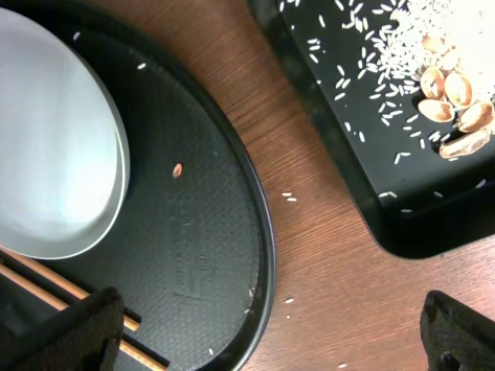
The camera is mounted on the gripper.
Query: fingertips to the black tray at x=421, y=224, forward component along the gripper's axis only? (Unit: centimetres) Digits only.
Result: 11.8
Query: distance left right from fingers to the black tray at x=421, y=224? (Unit: centimetres) Digits only. Count right as positive.
Result: 9.8
